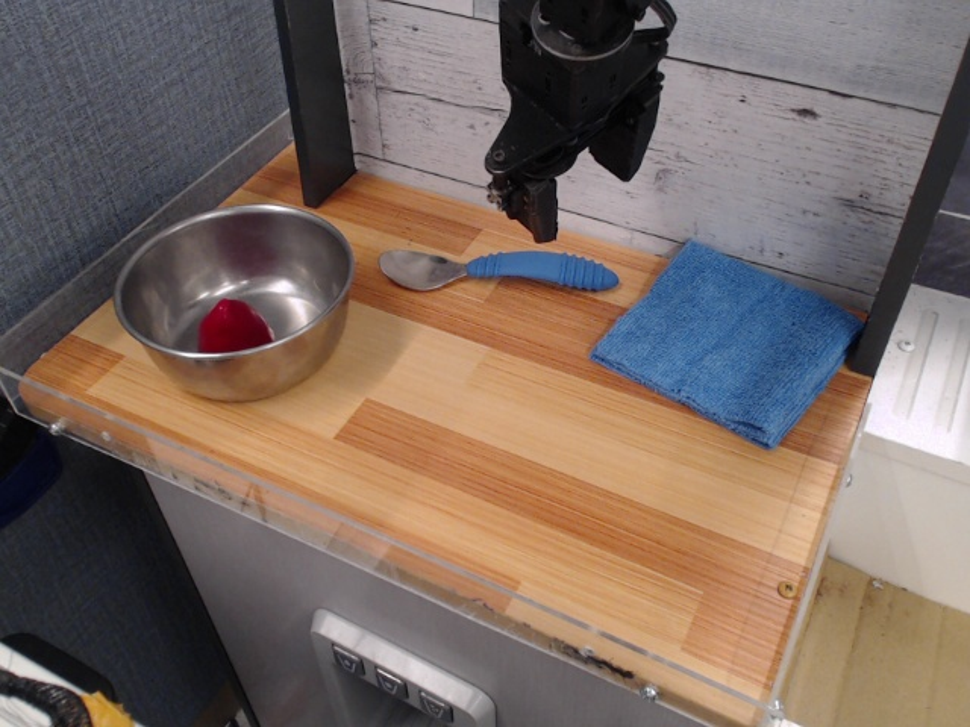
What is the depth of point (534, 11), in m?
0.362
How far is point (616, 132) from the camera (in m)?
0.439
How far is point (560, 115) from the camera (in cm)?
38.8
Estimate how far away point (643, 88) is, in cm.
41.7
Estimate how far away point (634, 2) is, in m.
0.333
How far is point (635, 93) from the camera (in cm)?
41.6
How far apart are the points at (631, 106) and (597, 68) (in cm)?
5.5
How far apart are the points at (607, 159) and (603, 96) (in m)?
0.077
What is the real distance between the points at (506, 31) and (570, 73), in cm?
3.8
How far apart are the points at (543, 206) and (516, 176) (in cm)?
2.0
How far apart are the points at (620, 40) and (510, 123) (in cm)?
6.3
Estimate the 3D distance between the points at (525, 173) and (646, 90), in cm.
7.3
